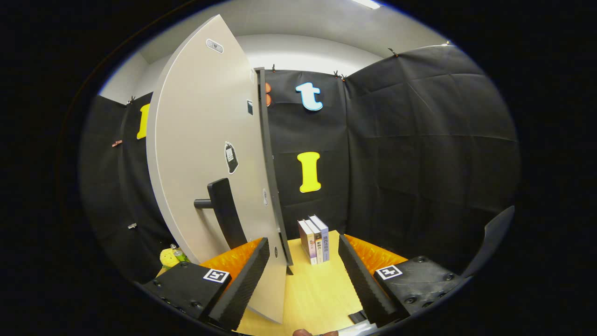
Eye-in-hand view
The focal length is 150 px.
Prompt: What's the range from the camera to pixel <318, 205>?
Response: 1.016m

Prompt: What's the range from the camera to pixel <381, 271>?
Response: 0.064m

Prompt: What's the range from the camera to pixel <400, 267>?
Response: 0.063m

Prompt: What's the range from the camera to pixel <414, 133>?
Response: 0.602m

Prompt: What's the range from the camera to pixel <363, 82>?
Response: 0.795m

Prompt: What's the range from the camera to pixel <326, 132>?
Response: 0.965m

